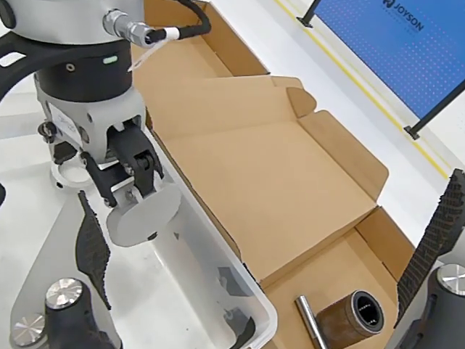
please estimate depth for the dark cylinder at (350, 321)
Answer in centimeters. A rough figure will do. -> about 39 centimeters
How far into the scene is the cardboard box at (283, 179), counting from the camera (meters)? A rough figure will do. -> about 0.49 meters
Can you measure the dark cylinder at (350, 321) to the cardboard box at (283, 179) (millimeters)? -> about 199 millimeters
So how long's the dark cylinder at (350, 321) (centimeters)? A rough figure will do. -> about 7 centimeters
